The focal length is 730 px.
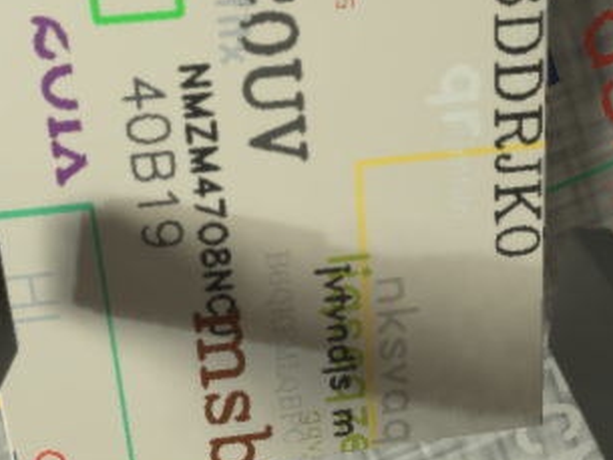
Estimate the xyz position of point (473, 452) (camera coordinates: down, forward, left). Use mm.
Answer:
(58, 205, -44)

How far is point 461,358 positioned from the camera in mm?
138

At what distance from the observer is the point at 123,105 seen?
0.371 ft

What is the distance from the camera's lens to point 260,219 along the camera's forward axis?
0.123 metres

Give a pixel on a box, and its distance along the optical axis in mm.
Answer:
[250,159], 119 mm

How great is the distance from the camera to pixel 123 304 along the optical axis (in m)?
0.126

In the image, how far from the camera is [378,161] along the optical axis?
0.398 ft

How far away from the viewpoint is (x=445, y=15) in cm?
11.3

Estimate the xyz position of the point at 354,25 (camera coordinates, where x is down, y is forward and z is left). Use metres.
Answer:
(-0.032, 0.112, -0.008)

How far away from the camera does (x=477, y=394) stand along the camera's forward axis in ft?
0.463

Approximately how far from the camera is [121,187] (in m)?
0.118
